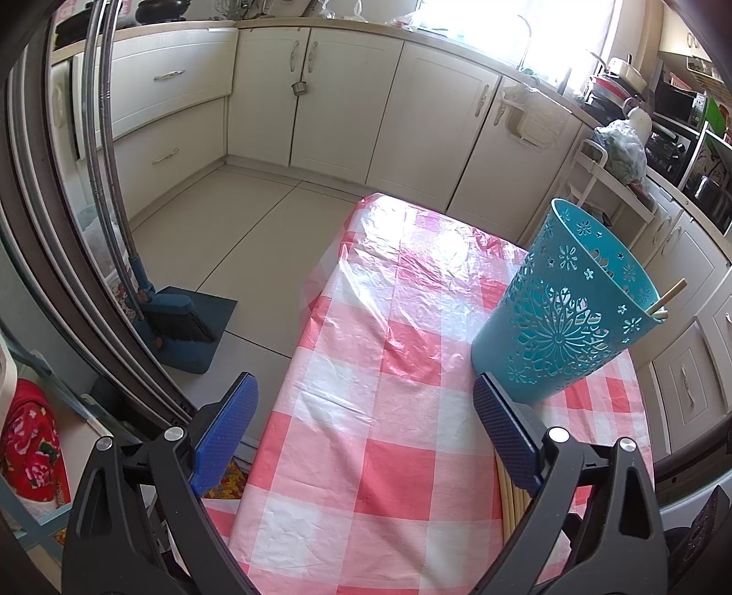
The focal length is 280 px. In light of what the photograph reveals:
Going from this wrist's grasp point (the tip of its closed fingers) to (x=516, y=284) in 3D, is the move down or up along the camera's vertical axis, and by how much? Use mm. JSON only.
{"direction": "up", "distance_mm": 45}

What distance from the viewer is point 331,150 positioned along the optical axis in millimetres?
1086

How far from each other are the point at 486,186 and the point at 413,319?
0.99 metres

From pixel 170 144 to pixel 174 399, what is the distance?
963 mm

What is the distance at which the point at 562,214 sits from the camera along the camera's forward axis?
7.54 inches

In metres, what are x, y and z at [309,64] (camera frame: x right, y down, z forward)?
(-0.215, -0.910, 0.809)

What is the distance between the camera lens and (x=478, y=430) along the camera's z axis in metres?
0.20

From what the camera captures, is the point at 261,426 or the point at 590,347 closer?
the point at 590,347

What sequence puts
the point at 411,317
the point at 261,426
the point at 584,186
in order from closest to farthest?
the point at 411,317 → the point at 261,426 → the point at 584,186

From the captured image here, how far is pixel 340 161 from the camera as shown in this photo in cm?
111.6

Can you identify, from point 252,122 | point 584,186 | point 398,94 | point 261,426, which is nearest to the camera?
point 261,426

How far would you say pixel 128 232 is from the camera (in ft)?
1.06

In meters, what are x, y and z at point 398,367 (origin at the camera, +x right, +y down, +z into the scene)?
(0.029, 0.059, 0.230)

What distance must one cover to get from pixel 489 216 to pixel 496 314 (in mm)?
1044

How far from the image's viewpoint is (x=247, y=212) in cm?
101.6

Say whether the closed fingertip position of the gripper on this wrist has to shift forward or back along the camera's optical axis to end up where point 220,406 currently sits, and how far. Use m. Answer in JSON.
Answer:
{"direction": "back", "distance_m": 0.048}

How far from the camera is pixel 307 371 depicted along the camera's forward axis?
20.7 cm

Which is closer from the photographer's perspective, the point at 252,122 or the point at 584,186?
the point at 584,186

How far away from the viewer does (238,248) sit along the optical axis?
88.4cm

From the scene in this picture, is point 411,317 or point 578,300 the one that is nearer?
point 578,300

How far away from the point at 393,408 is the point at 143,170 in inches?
43.77

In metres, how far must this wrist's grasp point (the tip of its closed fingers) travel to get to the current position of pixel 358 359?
0.10

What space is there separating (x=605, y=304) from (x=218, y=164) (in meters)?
1.53

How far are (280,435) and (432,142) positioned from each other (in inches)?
43.37

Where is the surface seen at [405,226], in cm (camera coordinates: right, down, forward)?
(5.5, -9.4, 36.6)

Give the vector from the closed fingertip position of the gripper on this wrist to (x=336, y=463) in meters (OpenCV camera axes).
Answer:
(-0.018, 0.077, 0.036)

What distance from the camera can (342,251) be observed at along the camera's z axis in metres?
0.30
